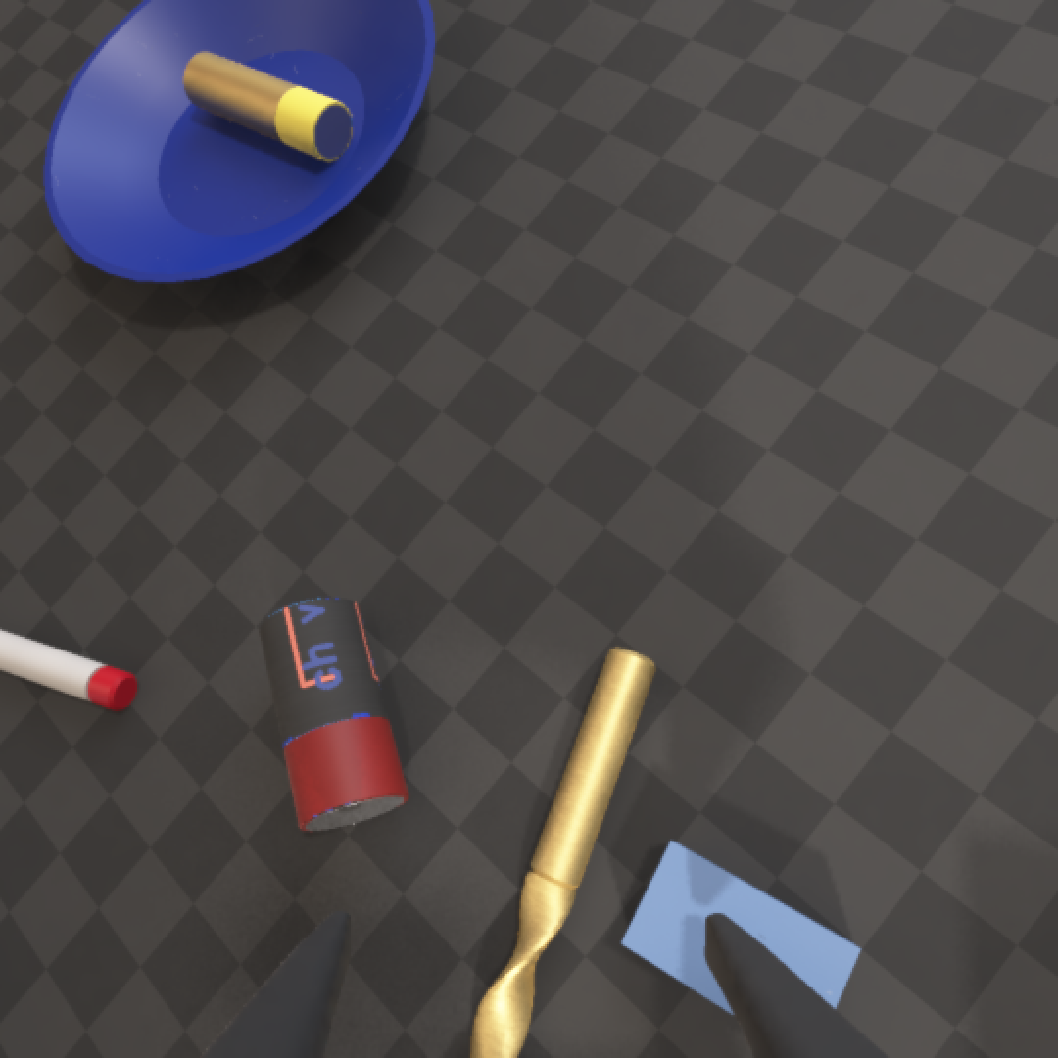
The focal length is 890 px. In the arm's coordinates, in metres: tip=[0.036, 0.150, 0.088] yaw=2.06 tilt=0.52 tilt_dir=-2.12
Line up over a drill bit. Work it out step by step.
Drill bit: at (565, 847)
Where the gripper would land: (556, 928)
Gap right in the image: about 0.003 m
Gap up in the image: about 0.016 m
Image right, in the arm's axes = (cos(yaw), sin(yaw)) = (cos(2.06), sin(2.06)) = (-0.470, 0.883)
Image up, in the arm's axes = (-sin(yaw), cos(yaw)) = (-0.883, -0.470)
Move = gap right * image right + gap up * image up = 0.003 * (-0.470, 0.883) + 0.016 * (-0.883, -0.470) = (-0.016, -0.005) m
Target = tip + move = (0.036, 0.150) + (-0.016, -0.005) = (0.020, 0.145) m
Length of the move = sqrt((-0.016)^2 + (-0.005)^2) = 0.017 m
Lined up to begin with (within 0.02 m)? 0.017 < 0.02, so yes
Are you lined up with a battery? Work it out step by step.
Battery: at (332, 714)
Where the gripper would land: (556, 928)
Gap right in the image: about -0.048 m
Gap up in the image: about 0.045 m
Image right, in the arm's axes = (cos(yaw), sin(yaw)) = (cos(2.06), sin(2.06)) = (-0.470, 0.883)
Image up, in the arm's axes = (-sin(yaw), cos(yaw)) = (-0.883, -0.470)
Move = gap right * image right + gap up * image up = -0.048 * (-0.470, 0.883) + 0.045 * (-0.883, -0.470) = (-0.017, -0.064) m
Target = tip + move = (0.036, 0.150) + (-0.017, -0.064) = (0.019, 0.086) m
Length of the move = sqrt((-0.017)^2 + (-0.064)^2) = 0.066 m
Lined up (within 0.02 m)? 0.066 >= 0.02, so no
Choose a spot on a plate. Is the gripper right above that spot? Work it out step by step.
Plate: at (206, 169)
Where the gripper would land: (556, 928)
Gap right in the image: about -0.116 m
Gap up in the image: about 0.241 m
Image right, in the arm's axes = (cos(yaw), sin(yaw)) = (cos(2.06), sin(2.06)) = (-0.470, 0.883)
Image up, in the arm's axes = (-sin(yaw), cos(yaw)) = (-0.883, -0.470)
Move = gap right * image right + gap up * image up = -0.116 * (-0.470, 0.883) + 0.241 * (-0.883, -0.470) = (-0.158, -0.216) m
Target = tip + move = (0.036, 0.150) + (-0.158, -0.216) = (-0.122, -0.066) m
Length of the move = sqrt((-0.158)^2 + (-0.216)^2) = 0.268 m
Lined up (within 0.02 m)? 0.268 >= 0.02, so no
